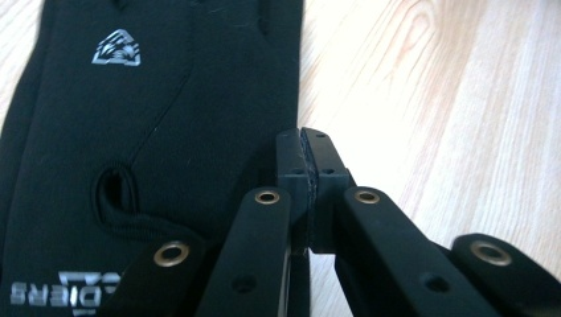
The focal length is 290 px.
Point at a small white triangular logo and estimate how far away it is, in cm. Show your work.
Pixel: (118, 50)
Edge pixels: (99, 46), (138, 48)
Apparent span = √((138 - 99)² + (48 - 46)²) = 39 px
Physical span ≈ 1.5 cm
Depth = focal length · physical span / apparent span = 290 · 1.5 / 39 = 11.2 cm
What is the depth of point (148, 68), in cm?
11.5
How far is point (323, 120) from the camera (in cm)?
13.8
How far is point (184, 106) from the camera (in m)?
0.112
